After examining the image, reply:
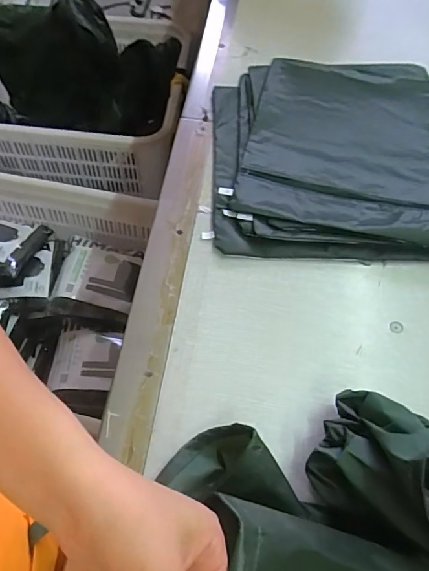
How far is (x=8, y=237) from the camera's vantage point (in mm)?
1116

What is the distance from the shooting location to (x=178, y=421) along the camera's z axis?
16.58 inches

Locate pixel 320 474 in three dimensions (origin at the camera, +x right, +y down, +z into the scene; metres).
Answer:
(0.089, 0.159, 0.374)

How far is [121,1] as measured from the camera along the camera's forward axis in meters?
2.230

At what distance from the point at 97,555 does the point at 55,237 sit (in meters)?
1.109

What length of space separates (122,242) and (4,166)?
479mm

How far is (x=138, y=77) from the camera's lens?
1468 millimetres

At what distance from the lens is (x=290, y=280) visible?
0.518 meters

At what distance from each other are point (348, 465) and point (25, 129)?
3.932 feet

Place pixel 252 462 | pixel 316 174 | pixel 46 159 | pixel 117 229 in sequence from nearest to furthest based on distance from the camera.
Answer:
pixel 252 462
pixel 316 174
pixel 117 229
pixel 46 159

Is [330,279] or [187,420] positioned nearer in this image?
[187,420]

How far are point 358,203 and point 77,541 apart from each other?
48.7 cm

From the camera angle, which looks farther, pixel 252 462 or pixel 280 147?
pixel 280 147

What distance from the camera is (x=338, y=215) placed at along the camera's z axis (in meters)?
0.552

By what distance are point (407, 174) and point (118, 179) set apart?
0.945 m

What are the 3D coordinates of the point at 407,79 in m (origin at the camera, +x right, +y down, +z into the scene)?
(0.289, -0.309, 0.718)

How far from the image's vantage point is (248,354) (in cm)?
46.5

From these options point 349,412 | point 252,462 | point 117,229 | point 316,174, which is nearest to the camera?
point 252,462

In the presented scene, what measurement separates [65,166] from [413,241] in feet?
3.569

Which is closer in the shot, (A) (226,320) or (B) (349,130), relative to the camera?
(A) (226,320)

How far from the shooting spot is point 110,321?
1.062 metres

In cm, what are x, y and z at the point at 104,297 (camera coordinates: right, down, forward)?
(-26.6, 3.0, 105.7)

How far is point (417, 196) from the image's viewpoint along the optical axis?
0.580 m
